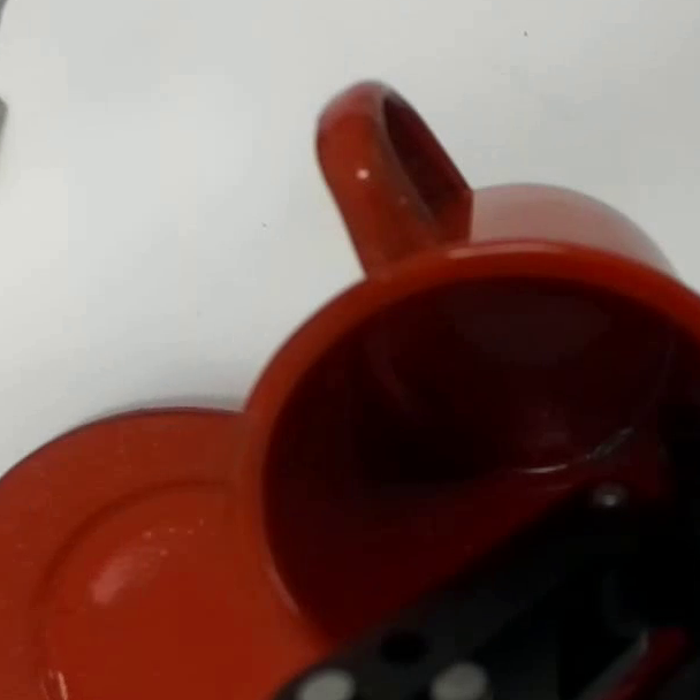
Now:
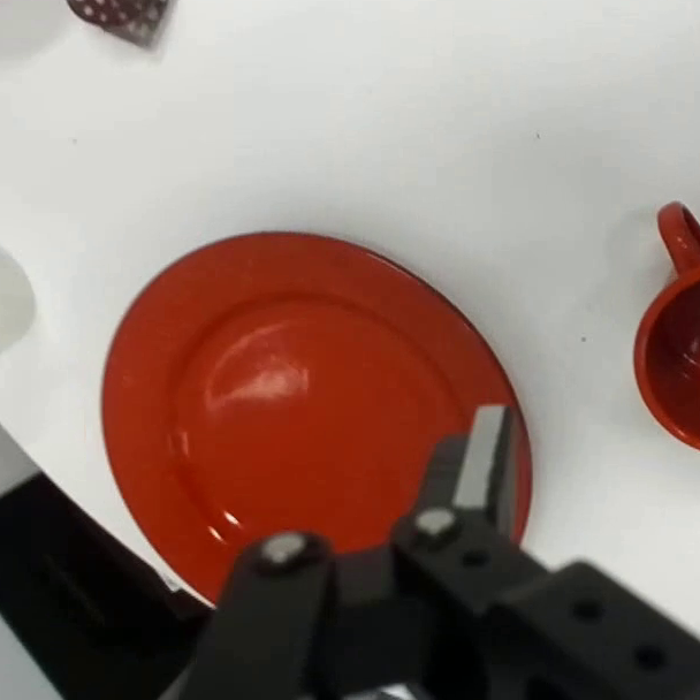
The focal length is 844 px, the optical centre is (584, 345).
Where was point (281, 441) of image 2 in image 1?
[186, 661]
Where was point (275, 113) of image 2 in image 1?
[143, 259]
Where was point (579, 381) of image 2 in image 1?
hidden
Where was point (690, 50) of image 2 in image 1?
[662, 146]
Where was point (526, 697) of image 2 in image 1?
on the gripper
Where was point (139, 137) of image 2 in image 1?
out of view
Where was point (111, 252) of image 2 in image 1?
out of view
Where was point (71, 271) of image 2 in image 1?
out of view
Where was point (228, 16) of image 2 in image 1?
[71, 144]
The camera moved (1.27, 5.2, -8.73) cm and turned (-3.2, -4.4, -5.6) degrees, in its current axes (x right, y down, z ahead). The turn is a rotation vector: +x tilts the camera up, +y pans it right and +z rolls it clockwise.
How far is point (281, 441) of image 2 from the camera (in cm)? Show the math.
In image 1: (186, 661)
Lens distortion: small
Without the rotation = (186, 661) rotated by (3.2, 4.4, 5.6) degrees = (244, 564)
Disparity in y = 564 - 441 = 123 px
Pixels from centre = 564 - 345 = 219 px
Depth = (focal length · move down - pixels from centre · move ahead) / disparity = (844 · 5.2 - 219 · (-8.73)) / 123 = (4388.8 - (-1911.87)) / 123 = 6300.67 / 123 = 51.2 cm
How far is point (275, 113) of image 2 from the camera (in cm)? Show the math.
In image 1: (143, 259)
Lens distortion: small
Without the rotation = (143, 259) rotated by (3.2, 4.4, 5.6) degrees = (231, 177)
Disparity in y = 177 - 113 = 64 px
Pixels from centre = 177 - 345 = -168 px
Depth = (focal length · move down - pixels from centre · move ahead) / disparity = (844 · 5.2 - (-168) · (-8.73)) / 64 = (4388.8 - 1466.64) / 64 = 2922.16 / 64 = 45.7 cm
